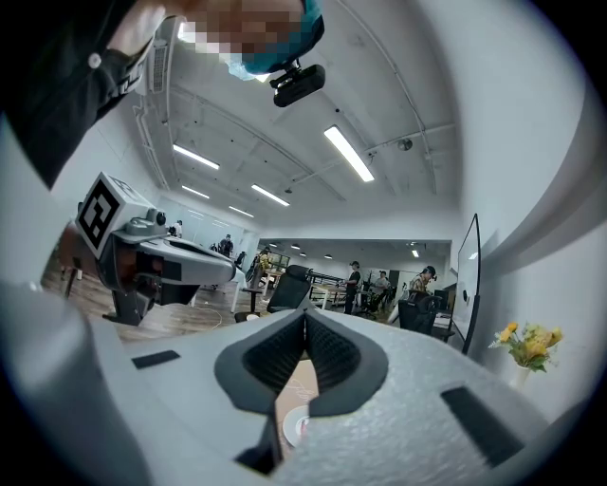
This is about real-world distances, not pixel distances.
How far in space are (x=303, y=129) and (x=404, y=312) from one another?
315.1 centimetres

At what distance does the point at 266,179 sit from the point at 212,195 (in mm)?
2590

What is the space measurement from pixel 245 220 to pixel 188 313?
436.9 centimetres

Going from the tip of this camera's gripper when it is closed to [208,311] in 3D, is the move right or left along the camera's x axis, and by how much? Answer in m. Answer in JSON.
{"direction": "left", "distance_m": 1.608}

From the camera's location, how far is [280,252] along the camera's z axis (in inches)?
221.39

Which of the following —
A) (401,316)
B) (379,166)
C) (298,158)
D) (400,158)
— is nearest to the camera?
(401,316)

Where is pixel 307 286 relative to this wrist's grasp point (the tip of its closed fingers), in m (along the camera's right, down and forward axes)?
(0.046, 0.465, 1.461)

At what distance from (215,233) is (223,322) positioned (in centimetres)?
422.0

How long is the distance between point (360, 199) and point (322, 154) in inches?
64.95

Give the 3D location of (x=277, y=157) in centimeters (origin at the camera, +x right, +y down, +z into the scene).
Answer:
(-67.0, -207.4, 325.7)

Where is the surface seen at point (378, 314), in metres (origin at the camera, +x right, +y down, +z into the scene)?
(2.677, 2.675, 4.473)

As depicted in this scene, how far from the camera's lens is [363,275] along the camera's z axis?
5026 millimetres

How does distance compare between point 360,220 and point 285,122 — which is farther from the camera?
point 360,220

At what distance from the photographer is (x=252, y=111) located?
1.957 m

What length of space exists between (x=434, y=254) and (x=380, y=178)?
3352 millimetres

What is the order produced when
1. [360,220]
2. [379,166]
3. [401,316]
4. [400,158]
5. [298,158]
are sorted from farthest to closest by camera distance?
[360,220] → [298,158] → [379,166] → [400,158] → [401,316]

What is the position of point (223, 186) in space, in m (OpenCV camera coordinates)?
(-3.377, -2.241, 5.326)

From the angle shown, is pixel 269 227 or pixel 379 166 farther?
pixel 269 227

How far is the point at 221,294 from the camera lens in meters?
3.038

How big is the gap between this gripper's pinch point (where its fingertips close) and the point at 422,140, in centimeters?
267.0

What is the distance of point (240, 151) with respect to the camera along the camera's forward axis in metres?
3.290

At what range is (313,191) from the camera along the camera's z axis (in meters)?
4.421

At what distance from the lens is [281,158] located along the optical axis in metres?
3.291

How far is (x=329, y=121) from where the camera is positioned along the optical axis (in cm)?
190.0

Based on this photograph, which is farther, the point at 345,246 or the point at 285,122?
the point at 345,246

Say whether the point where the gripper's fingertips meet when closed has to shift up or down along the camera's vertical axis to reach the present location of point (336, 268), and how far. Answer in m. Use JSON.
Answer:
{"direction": "down", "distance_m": 1.009}

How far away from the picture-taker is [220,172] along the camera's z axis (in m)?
4.569
